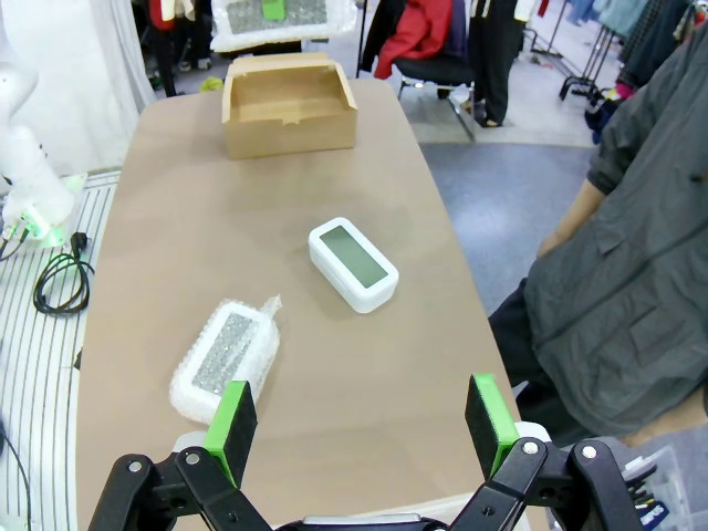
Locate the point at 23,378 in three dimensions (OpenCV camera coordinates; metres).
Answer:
(-0.640, 0.201, 0.576)

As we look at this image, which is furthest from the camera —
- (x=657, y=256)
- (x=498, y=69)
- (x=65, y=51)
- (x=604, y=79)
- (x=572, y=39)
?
(x=572, y=39)

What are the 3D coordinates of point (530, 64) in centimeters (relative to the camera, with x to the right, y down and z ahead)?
(159.6, -190.2, 306.5)

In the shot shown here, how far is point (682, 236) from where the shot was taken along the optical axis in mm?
365

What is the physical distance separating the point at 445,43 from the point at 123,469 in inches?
100.58

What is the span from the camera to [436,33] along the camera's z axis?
197.5 cm

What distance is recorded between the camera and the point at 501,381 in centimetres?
51.2

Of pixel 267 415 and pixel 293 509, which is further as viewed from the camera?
pixel 267 415

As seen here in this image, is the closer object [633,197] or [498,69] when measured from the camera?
[633,197]

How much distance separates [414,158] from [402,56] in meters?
1.657

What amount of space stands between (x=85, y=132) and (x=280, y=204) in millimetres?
1627

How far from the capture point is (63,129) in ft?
4.994

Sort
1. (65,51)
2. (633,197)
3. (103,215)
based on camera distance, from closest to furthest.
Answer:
(633,197) < (103,215) < (65,51)

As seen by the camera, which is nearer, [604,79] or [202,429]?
[202,429]

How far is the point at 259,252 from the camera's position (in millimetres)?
605

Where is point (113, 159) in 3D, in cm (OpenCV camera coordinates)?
(-126.1, -60.5, 180.1)

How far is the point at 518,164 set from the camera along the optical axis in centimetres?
219.8

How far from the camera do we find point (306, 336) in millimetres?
533

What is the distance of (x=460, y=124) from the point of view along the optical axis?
236.0 centimetres

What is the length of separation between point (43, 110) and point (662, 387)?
2.333m

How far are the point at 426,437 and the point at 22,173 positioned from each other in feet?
2.947

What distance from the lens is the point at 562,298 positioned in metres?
0.587

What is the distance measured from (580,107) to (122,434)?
11.542ft
